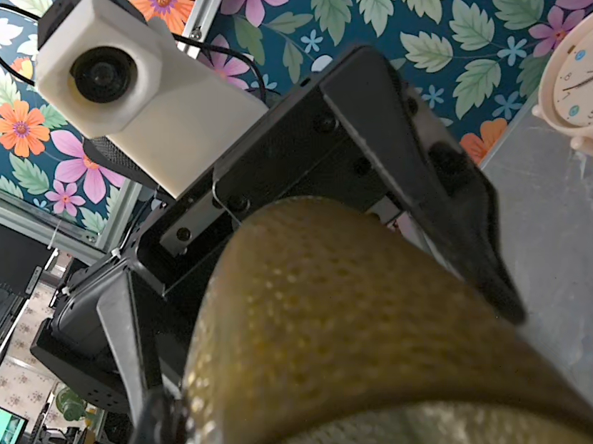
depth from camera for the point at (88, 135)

6 in.

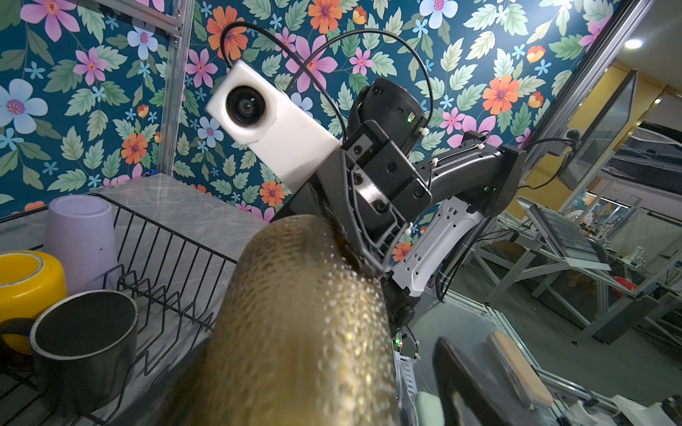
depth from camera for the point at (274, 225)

4 in.

